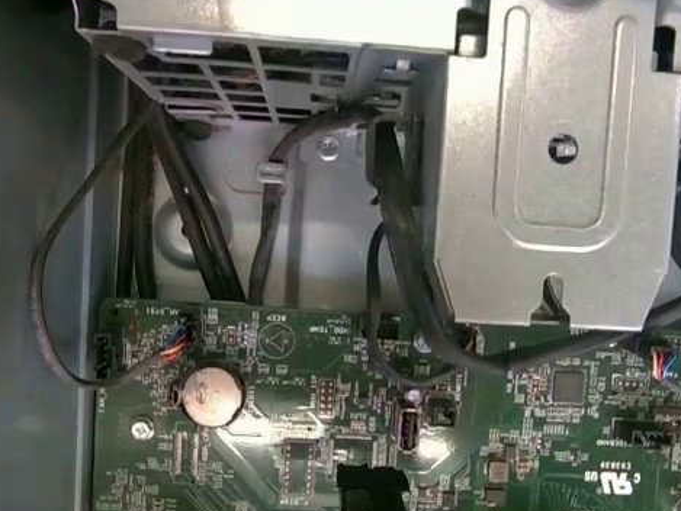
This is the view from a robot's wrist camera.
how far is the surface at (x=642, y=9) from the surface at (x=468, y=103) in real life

About 40 mm

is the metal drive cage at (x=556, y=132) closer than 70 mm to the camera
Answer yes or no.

No

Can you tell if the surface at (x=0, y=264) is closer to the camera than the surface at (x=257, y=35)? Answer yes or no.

No

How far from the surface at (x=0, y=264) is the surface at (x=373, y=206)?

About 122 mm

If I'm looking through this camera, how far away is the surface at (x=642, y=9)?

About 115 mm

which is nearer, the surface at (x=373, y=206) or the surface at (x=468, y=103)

The surface at (x=468, y=103)

